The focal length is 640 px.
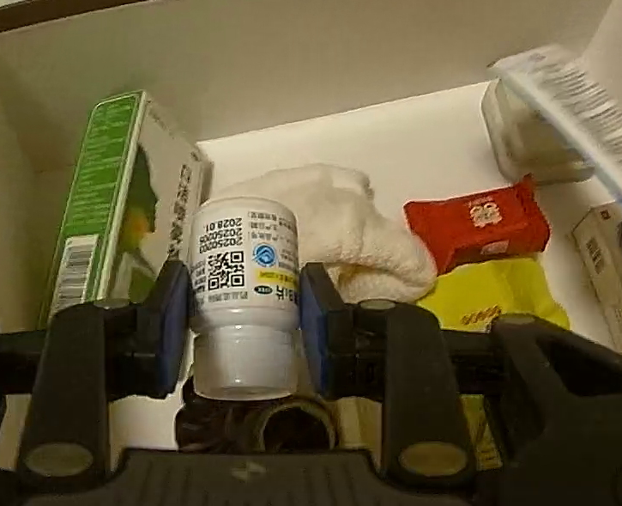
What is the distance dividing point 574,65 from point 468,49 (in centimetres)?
9.9

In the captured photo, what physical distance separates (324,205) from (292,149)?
79 millimetres

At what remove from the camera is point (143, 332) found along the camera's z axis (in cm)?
11.3

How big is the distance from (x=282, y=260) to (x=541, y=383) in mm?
80

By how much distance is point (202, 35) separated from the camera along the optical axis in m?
0.260

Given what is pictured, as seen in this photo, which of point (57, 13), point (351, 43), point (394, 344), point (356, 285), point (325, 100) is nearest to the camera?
point (394, 344)

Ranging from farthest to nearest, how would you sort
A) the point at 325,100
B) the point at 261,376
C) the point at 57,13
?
the point at 325,100 > the point at 57,13 > the point at 261,376

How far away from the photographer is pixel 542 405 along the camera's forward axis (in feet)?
0.249

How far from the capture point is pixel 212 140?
33.2 centimetres

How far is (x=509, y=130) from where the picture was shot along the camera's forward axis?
0.327m

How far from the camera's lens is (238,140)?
33.4cm

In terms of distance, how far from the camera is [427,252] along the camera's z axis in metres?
0.266

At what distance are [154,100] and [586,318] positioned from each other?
239 millimetres

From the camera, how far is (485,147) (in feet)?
1.148

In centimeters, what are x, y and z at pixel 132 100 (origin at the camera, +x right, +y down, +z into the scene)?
(-7.8, -6.6, 26.7)

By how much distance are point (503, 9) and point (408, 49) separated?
55mm

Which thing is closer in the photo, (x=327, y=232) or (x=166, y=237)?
(x=327, y=232)

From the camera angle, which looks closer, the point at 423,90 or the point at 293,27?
the point at 293,27

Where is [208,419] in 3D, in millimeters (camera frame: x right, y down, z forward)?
(-38, 66, 242)

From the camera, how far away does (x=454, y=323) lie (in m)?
0.278

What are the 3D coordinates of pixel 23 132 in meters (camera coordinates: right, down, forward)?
(-0.136, -0.053, 0.278)
